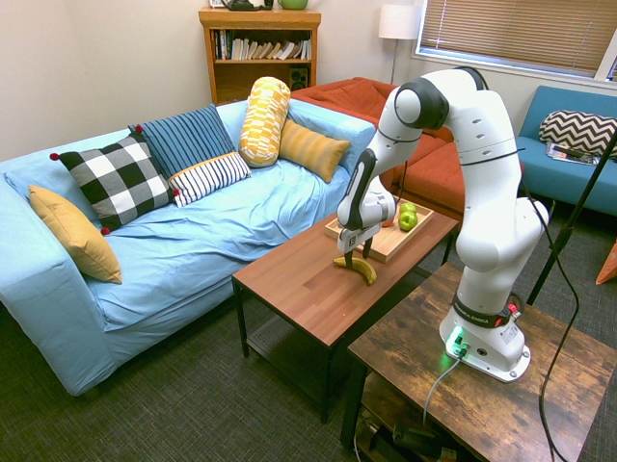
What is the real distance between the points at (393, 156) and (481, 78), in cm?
25.4
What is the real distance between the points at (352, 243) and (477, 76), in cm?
61.2
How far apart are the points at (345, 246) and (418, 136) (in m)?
0.433
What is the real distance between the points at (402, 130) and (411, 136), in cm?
2.8
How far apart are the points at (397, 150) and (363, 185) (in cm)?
12.5
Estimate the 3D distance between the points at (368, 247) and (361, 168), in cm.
41.7
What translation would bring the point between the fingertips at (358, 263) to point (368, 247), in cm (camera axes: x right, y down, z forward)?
3.7, -5.6, -0.8
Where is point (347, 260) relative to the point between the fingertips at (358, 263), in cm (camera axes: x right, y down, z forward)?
-4.3, -1.4, -5.0
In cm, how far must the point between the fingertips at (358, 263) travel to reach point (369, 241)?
9.1
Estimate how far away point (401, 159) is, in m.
0.981
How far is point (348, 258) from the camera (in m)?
1.306
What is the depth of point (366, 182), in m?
1.009
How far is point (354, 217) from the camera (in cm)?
107.3
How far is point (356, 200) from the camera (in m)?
1.051
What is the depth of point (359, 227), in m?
1.090
